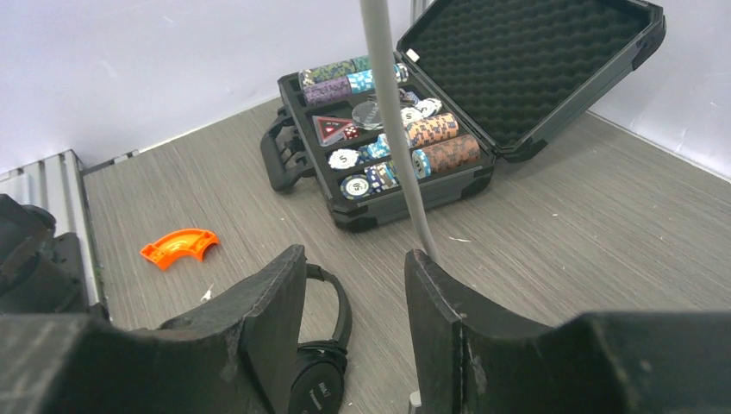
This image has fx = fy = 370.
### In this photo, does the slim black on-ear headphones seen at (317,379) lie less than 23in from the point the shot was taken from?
yes

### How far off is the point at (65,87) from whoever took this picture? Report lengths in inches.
22.0

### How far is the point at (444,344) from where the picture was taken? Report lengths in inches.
3.1

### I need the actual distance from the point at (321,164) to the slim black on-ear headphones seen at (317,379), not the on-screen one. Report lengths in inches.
10.1

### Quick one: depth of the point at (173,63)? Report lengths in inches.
24.4

